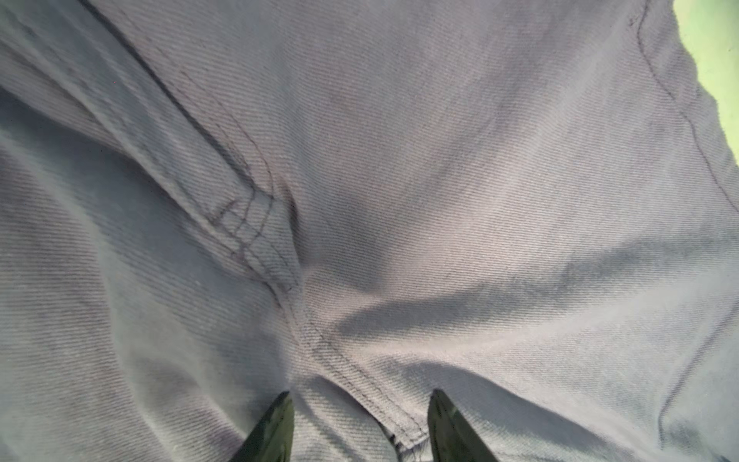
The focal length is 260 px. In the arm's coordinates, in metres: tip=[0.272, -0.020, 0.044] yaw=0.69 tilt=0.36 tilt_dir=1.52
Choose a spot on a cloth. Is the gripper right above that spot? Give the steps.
Cloth: at (358, 204)
Spot straight below the gripper: (340, 345)
Error right in the image ~ 0.009 m
Error up in the image ~ 0.064 m
Image right, in the arm's axes = (cos(yaw), sin(yaw)) = (cos(0.69), sin(0.69)) = (0.771, 0.637)
Image up, in the arm's axes = (-sin(yaw), cos(yaw)) = (-0.637, 0.771)
Move = error right * image right + error up * image up = 0.009 * (0.771, 0.637) + 0.064 * (-0.637, 0.771) = (-0.034, 0.055) m
New position = tip + move = (0.272, -0.020) + (-0.034, 0.055) = (0.238, 0.035) m
Distance to move = sqrt((-0.034)**2 + 0.055**2) = 0.065 m
Lined up (within 0.02 m)? 0.065 >= 0.02, so no
